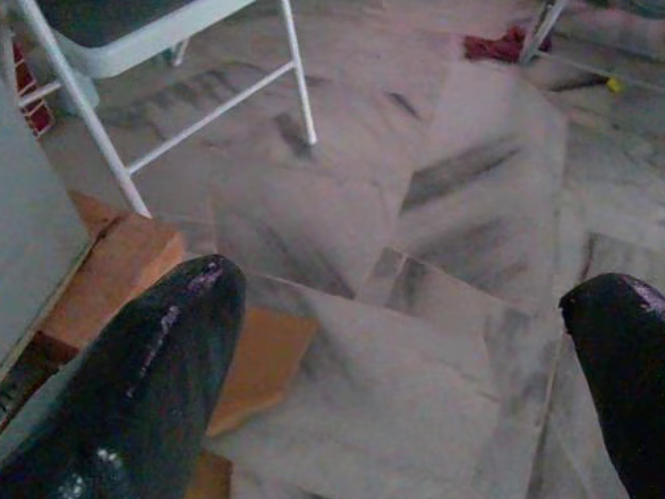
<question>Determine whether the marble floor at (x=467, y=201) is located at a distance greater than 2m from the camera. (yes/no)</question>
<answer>no</answer>
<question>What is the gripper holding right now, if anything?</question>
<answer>The gripper doesn't appear to be holding anything; there is only open floor between its two dark fingers.</answer>
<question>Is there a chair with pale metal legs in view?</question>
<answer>Yes, part of a chair with pale metal legs is at the upper left.</answer>
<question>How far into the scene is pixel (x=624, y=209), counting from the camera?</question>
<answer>1.087m</answer>
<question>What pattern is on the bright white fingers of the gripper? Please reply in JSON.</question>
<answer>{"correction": "The gripper's fingers are not bright white; they are dark, nearly black, with some pale worn-looking marks."}</answer>
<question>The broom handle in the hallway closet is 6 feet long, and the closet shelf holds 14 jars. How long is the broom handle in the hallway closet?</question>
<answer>The broom handle is 6 feet long.</answer>
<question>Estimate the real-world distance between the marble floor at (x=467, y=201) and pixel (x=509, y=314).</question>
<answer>0.261m</answer>
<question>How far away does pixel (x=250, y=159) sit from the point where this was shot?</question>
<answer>1.098m</answer>
